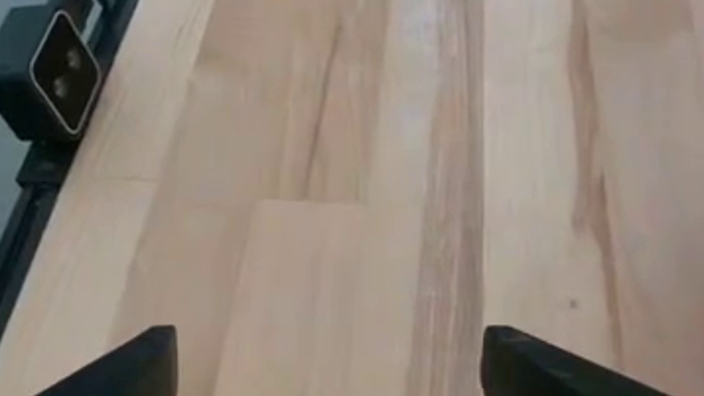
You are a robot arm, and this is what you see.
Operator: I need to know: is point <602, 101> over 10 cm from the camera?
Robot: Yes.
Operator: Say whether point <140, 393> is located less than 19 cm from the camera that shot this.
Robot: Yes.
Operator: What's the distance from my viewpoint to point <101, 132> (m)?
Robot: 0.297 m or so.
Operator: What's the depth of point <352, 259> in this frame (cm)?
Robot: Around 25.6 cm.
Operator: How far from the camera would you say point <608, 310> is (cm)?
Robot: About 24.3 cm from the camera.
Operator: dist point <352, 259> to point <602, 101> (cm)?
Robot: Roughly 13.6 cm in a straight line.
